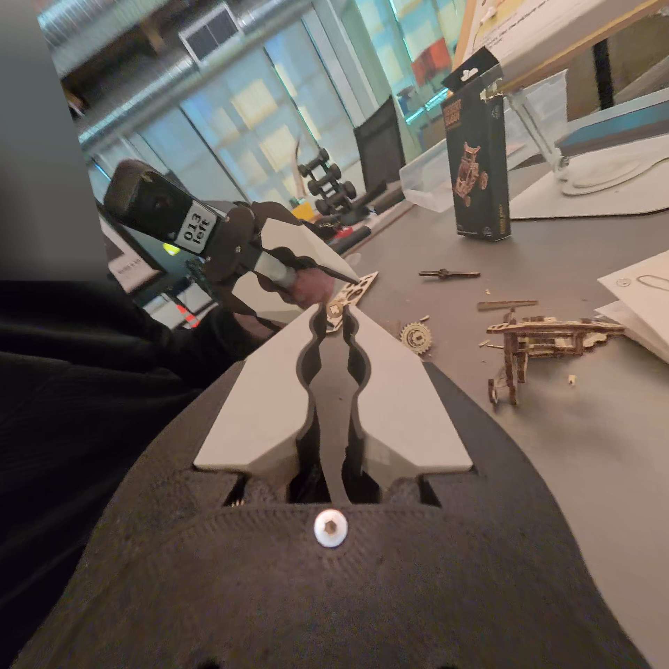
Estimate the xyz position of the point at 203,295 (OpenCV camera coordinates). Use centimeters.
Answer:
(-188.0, -55.2, 402.1)

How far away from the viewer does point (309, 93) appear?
452.5cm

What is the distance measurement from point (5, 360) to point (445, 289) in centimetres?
40.6

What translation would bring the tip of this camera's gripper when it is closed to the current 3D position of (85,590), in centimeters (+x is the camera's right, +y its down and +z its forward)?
(-4.0, 5.6, -10.7)

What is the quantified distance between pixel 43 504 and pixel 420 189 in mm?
882

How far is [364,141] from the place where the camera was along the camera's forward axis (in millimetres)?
1732

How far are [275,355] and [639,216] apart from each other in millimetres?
383

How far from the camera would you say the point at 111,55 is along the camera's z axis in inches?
118.26

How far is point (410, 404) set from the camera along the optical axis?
0.079 m

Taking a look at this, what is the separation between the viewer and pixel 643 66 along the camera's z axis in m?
2.552

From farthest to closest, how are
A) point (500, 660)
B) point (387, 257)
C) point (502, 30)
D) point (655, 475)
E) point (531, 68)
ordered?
point (387, 257)
point (502, 30)
point (531, 68)
point (655, 475)
point (500, 660)

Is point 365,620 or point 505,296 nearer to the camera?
point 365,620

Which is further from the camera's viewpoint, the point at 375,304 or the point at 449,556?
the point at 375,304

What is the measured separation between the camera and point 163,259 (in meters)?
3.320

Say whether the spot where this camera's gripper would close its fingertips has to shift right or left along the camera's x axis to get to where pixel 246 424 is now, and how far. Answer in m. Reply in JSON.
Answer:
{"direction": "left", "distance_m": 0.023}

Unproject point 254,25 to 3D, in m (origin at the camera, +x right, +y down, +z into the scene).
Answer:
(-0.999, -3.877, 3.523)

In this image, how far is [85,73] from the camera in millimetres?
3016

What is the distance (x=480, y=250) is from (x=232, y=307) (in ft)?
1.134

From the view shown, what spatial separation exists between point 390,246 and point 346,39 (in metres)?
5.318

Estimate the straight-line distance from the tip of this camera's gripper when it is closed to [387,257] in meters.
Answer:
0.476

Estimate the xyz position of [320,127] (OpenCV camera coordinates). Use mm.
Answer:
(-232, -3487, 4724)

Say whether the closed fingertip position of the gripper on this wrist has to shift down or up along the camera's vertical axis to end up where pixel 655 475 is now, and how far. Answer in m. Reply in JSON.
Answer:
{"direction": "down", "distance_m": 0.083}

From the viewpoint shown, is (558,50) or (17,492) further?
(558,50)

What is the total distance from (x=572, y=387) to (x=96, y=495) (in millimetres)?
321

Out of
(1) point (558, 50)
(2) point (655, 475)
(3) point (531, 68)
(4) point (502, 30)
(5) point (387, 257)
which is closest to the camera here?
(2) point (655, 475)

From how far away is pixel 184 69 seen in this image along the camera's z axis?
3.444m

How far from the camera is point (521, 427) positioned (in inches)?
7.34
